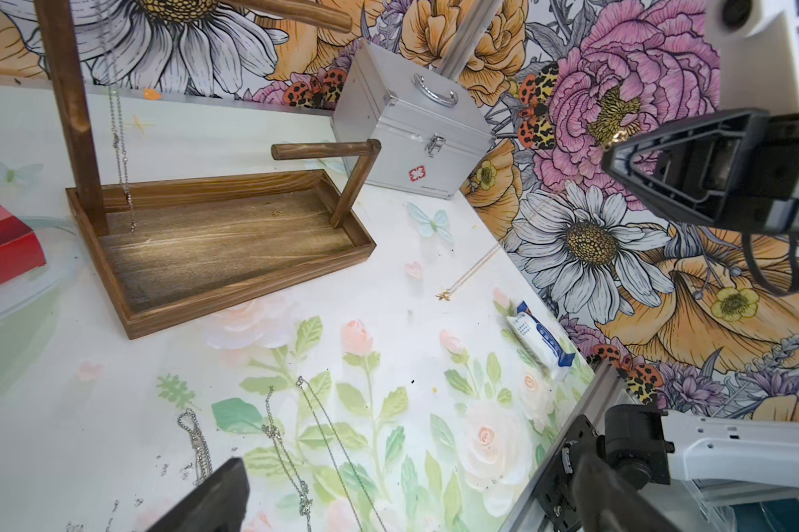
To centre the jewelry display stand at (228,239) in the frame, would a right or left pan of the camera help? Answer: Left
Would pushing the post at (56,23) toward the gripper mean moving it rightward in the camera's view? Answer: Yes
With the camera held level facing north, which way from centre lies the jewelry display stand at (228,239), east or west? Answer: West
